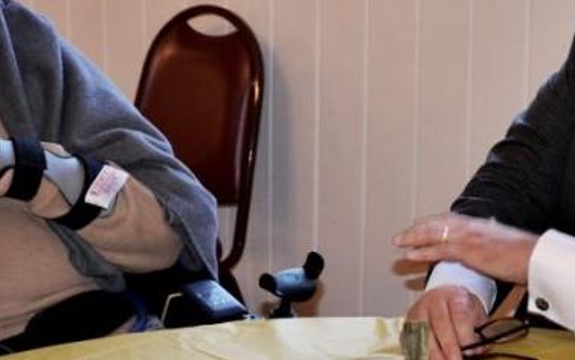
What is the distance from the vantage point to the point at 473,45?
3.36m

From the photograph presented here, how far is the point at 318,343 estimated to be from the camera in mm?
2082

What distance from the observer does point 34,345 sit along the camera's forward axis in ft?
8.31

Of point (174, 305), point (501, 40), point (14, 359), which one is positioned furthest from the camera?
point (501, 40)

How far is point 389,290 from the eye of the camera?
3.68 m

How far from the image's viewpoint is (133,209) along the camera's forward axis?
2.60 meters

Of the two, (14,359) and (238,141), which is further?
(238,141)

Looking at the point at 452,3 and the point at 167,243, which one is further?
the point at 452,3

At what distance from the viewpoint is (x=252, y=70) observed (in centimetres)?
363

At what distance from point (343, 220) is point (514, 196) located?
126cm

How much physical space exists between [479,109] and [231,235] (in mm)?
886

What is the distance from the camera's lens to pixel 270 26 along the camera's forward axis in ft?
12.5

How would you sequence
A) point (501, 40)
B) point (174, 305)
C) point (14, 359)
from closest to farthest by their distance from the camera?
point (14, 359) < point (174, 305) < point (501, 40)

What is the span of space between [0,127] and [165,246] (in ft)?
1.13

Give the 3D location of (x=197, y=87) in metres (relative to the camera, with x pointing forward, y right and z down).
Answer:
(3.70, -0.21, -0.22)

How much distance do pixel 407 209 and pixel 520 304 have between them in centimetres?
110

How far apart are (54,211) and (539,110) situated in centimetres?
81

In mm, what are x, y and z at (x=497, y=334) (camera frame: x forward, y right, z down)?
(2099, 285, 209)

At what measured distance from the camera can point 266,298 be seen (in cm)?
403

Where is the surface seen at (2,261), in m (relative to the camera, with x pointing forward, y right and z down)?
(2.58, -0.47, 0.14)

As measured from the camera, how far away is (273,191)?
3.90m

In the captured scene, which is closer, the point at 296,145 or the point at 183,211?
the point at 183,211

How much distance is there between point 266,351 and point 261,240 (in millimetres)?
1904
